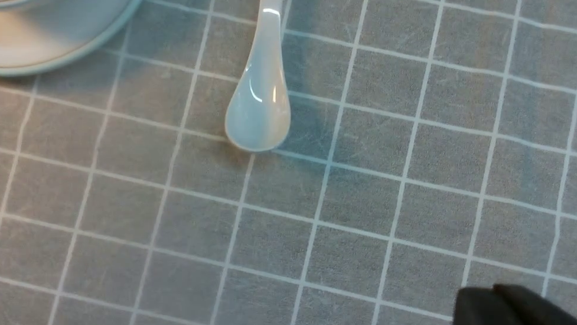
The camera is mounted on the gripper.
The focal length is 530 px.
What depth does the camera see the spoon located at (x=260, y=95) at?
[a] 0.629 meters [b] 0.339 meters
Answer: b
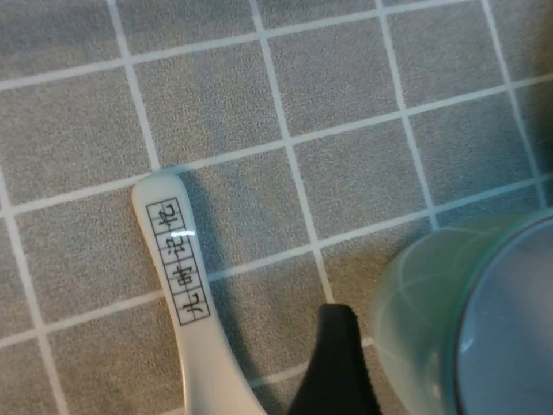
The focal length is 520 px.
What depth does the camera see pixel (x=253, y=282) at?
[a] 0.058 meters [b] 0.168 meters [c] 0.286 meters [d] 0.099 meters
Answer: b
